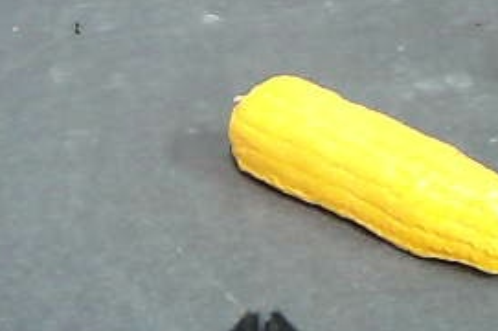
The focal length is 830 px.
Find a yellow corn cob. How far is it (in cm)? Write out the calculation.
Pixel: (328, 151)
Edges: (364, 227), (411, 129)
Apparent span = √((411 − 364)² + (227 − 129)²) = 109 px
Actual span ≈ 4.2 cm
Distance from the camera = focal length × actual span / apparent span = 830 × 4.2 / 109 = 32.0 cm
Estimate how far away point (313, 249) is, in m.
0.320
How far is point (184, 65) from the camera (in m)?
0.441
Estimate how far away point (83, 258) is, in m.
0.310
